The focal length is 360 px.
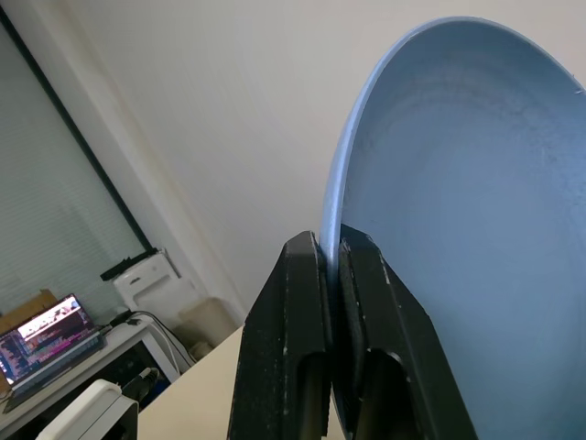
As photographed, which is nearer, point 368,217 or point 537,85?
point 368,217

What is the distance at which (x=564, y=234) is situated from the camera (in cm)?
17.3

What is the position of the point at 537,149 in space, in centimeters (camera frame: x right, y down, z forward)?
(11.9, -3.3, 17.2)

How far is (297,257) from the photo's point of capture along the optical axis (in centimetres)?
7.4

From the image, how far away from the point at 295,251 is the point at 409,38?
86 mm

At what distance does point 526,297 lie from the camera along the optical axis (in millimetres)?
153

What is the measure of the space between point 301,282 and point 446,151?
10.7 centimetres

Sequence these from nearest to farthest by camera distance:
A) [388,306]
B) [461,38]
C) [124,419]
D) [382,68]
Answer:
[388,306]
[382,68]
[461,38]
[124,419]

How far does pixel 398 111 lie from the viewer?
131mm

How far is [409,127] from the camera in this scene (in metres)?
0.136

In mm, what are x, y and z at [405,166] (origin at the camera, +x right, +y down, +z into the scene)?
(43, -19, 133)

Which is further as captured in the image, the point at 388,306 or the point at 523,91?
the point at 523,91

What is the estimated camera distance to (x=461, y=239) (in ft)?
0.463

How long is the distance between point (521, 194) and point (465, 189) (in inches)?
1.51

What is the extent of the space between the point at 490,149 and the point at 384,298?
0.418 ft

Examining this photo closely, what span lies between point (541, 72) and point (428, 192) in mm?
82

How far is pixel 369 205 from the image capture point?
11.9cm

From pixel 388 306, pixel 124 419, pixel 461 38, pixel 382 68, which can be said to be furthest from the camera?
pixel 124 419

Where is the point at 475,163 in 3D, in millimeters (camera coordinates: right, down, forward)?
(80, -24, 155)

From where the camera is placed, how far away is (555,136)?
173mm

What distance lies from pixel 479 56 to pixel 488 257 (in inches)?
3.25

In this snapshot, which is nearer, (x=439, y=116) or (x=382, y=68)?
(x=382, y=68)

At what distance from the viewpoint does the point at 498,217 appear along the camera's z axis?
0.155 m
